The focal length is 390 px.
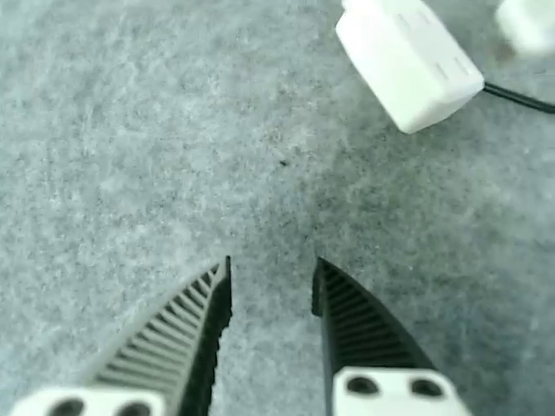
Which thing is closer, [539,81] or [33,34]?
[539,81]

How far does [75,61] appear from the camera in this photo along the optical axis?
17.3 centimetres

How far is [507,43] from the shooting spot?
149mm

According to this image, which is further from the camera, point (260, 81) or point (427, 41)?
point (260, 81)

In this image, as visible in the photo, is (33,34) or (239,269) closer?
(239,269)

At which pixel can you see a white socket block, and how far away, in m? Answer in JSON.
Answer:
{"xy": [408, 65], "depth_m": 0.127}

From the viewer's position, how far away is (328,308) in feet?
0.331

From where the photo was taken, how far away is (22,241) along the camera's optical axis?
0.541 feet

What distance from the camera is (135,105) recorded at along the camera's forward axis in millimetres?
166

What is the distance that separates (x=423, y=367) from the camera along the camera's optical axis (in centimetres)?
7.8

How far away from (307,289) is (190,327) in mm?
62

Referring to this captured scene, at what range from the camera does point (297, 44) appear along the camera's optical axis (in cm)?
16.0

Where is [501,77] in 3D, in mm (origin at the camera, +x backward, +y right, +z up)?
(-148, 84, 49)

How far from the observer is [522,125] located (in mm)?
145

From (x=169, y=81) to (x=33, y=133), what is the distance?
0.064 metres

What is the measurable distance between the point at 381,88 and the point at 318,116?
29 mm

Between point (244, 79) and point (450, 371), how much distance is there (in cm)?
13.4

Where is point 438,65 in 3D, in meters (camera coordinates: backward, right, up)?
(-0.126, 0.052, 0.046)
